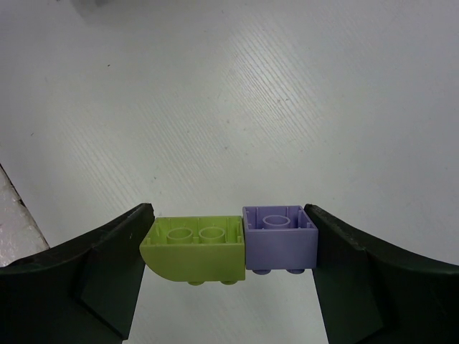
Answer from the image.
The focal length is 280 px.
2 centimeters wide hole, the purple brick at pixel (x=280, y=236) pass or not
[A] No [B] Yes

A

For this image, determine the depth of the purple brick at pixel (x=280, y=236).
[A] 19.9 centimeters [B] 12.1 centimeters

B

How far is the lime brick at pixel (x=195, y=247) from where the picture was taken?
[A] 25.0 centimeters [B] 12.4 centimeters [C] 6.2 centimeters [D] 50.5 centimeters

B

